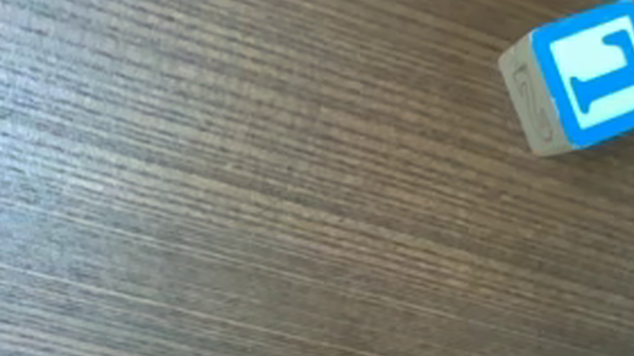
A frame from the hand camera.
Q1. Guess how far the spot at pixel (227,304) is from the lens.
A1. The spot at pixel (227,304) sits about 0.199m away.

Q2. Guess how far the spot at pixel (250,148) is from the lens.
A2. The spot at pixel (250,148) sits about 0.201m away.

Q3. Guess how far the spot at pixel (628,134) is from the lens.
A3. The spot at pixel (628,134) sits about 0.201m away.

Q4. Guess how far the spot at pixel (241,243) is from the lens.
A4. The spot at pixel (241,243) sits about 0.200m away.

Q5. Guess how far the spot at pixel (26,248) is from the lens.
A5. The spot at pixel (26,248) sits about 0.200m away.

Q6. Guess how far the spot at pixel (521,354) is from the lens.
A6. The spot at pixel (521,354) sits about 0.198m away.

